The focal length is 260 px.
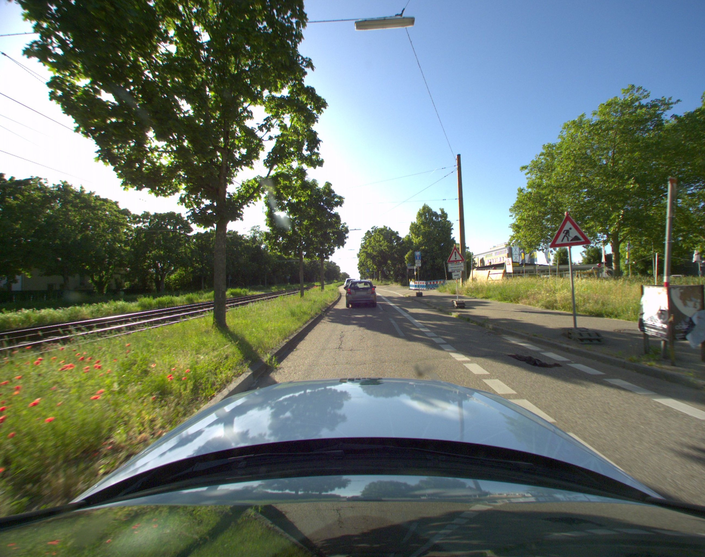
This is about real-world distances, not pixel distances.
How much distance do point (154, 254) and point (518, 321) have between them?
4110 cm

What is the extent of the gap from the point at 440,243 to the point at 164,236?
39763 millimetres

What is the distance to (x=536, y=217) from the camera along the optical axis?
79.9ft

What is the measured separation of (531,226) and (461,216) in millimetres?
8426

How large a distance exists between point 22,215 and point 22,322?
23558 millimetres

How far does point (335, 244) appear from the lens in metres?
26.5

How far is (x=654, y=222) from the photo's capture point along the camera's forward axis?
21.5 metres

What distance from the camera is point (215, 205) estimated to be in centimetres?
655

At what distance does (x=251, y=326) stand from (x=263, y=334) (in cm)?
136

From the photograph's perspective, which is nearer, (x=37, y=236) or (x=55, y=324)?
(x=55, y=324)

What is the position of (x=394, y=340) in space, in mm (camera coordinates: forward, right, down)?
(6607, 920, 1579)

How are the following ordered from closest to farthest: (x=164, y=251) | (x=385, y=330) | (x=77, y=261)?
(x=385, y=330) → (x=77, y=261) → (x=164, y=251)

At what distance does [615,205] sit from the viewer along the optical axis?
67.9 feet

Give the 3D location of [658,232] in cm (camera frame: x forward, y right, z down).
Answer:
(2151, 2458, -361)

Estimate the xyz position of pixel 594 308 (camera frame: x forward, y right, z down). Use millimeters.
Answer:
(8686, 7794, 1037)

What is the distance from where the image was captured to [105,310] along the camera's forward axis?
43.2 feet

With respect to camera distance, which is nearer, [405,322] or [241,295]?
[405,322]

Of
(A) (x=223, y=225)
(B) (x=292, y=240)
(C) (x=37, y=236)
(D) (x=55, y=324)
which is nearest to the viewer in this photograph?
(A) (x=223, y=225)

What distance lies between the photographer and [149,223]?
36457 millimetres

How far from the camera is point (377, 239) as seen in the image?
181 ft

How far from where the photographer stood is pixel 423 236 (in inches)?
1699

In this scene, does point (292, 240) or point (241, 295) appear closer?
point (292, 240)

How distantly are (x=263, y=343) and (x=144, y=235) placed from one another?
1599 inches
